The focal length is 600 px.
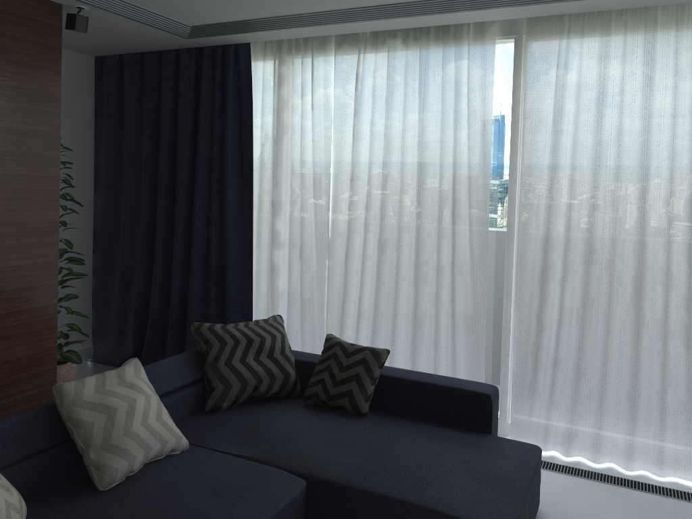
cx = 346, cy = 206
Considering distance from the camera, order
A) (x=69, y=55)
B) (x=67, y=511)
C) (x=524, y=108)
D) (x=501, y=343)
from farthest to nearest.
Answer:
1. (x=69, y=55)
2. (x=501, y=343)
3. (x=524, y=108)
4. (x=67, y=511)

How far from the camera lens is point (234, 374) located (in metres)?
3.22

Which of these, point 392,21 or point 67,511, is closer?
point 67,511

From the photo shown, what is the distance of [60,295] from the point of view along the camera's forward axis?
4.79 meters

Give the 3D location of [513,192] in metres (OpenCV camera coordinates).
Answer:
(1.04, -0.09, 3.70)

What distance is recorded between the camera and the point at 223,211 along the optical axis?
4.54 m

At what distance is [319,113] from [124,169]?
1.78 metres

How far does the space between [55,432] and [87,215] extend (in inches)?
113

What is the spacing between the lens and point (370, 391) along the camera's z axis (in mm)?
3195

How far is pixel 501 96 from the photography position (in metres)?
3.75

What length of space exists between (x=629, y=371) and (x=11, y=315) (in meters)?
3.43

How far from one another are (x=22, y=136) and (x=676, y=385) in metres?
3.84

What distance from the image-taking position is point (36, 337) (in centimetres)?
344

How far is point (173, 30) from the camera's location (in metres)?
4.02

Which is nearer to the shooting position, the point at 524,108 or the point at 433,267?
the point at 524,108

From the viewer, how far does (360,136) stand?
4.02 m

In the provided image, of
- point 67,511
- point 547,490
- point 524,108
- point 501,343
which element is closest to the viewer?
point 67,511

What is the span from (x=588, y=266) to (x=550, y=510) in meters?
1.28

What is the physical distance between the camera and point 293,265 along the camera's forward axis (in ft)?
14.1

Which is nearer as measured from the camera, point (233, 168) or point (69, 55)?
point (233, 168)

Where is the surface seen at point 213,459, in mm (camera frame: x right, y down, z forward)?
(-588, 1121, 2645)

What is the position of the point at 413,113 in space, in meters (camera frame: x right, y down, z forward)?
(0.44, -0.61, 3.93)

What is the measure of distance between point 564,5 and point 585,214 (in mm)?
1162
